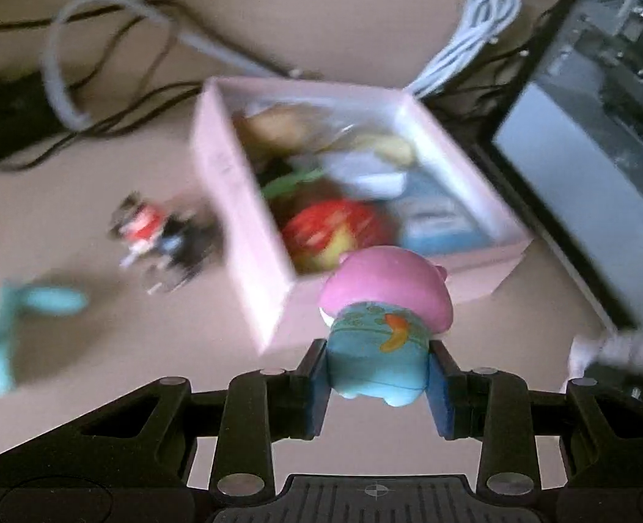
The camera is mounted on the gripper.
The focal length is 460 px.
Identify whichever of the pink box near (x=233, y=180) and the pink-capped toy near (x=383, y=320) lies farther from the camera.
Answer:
The pink box lies farther out.
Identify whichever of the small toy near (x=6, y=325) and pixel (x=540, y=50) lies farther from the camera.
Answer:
Pixel (x=540, y=50) lies farther out.
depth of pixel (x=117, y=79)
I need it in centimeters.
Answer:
It's 37 centimeters away.
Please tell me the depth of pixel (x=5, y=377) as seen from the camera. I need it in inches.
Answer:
That's 8 inches.
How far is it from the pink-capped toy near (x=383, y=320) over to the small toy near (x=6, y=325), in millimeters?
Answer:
Best guess: 211 millimeters.
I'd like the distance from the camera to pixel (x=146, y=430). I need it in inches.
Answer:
3 inches.
